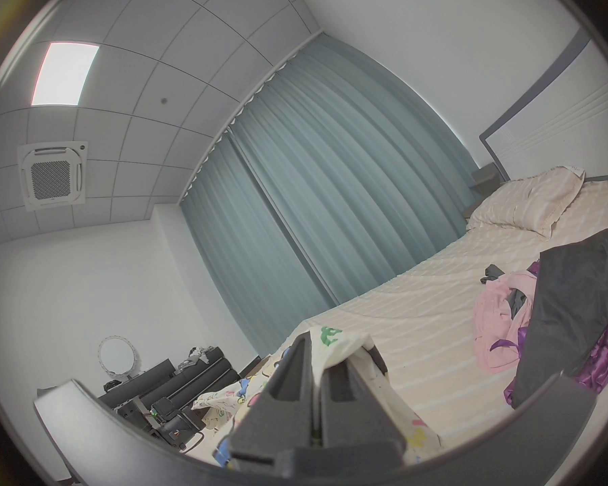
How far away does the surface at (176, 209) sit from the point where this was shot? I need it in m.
~2.60 metres.
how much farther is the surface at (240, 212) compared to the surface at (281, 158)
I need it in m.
~0.33 metres.
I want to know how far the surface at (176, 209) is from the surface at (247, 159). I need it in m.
~1.73 metres.
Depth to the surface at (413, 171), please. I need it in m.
~1.19 metres.
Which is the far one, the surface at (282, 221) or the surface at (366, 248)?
The surface at (282, 221).
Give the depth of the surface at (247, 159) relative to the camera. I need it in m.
~1.88 metres.
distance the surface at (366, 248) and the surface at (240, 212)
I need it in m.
~1.47 metres.
